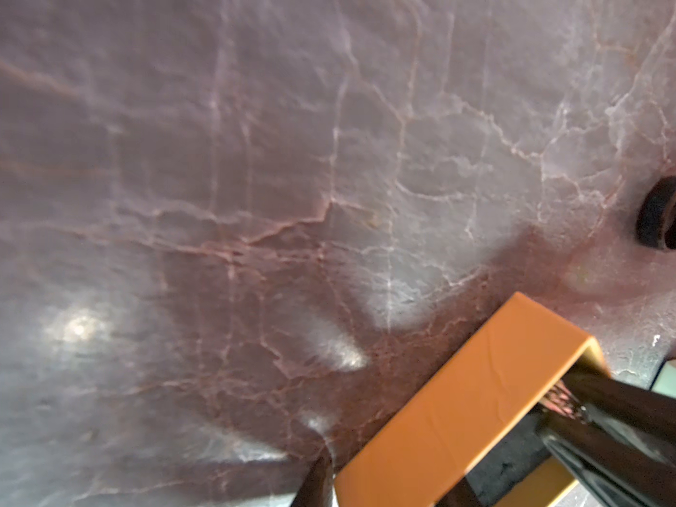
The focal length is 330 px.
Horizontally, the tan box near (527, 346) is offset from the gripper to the right.
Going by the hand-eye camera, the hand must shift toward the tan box up.
